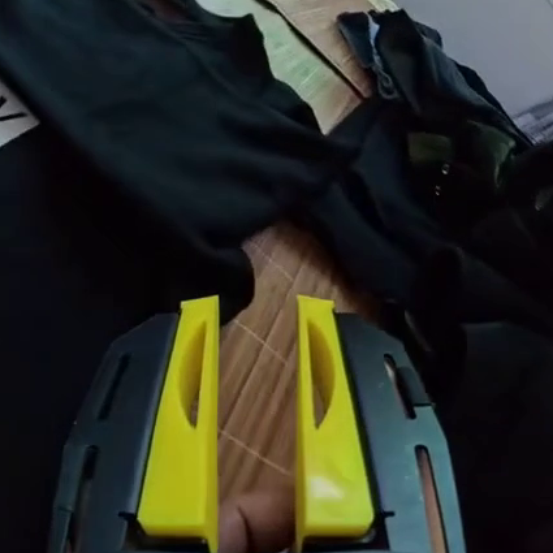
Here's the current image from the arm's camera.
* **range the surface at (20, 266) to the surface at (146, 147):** 4.9 inches.
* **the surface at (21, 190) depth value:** 7.4 inches.
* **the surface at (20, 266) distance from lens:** 6.9 inches.
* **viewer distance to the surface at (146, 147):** 9.7 inches.
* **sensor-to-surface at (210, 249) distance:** 9.0 inches.
